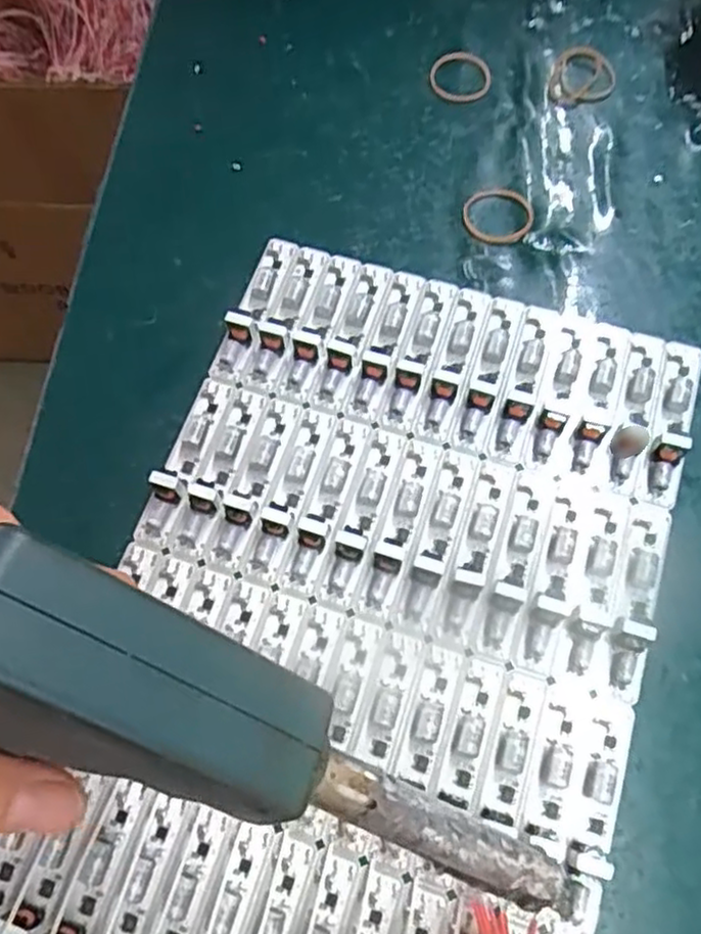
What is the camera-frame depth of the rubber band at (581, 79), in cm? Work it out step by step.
Edge pixels: (548, 81), (615, 81)
Physical span across the line of sight ≈ 3.4 cm
Apparent span = 615 - 548 = 67 px
Focal length ≈ 720 px
Depth = focal length * physical span / apparent span = 720 * 3.4 / 67 = 36.5 cm
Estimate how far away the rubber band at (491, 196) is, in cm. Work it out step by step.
Edge pixels: (461, 217), (534, 217)
Physical span across the line of sight ≈ 3.3 cm
Apparent span = 534 - 461 = 73 px
Depth = focal length * physical span / apparent span = 720 * 3.3 / 73 = 32.5 cm
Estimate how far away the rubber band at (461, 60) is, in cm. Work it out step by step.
Edge pixels: (428, 78), (491, 78)
Physical span across the line of sight ≈ 3.2 cm
Apparent span = 491 - 428 = 63 px
Depth = focal length * physical span / apparent span = 720 * 3.2 / 63 = 36.6 cm
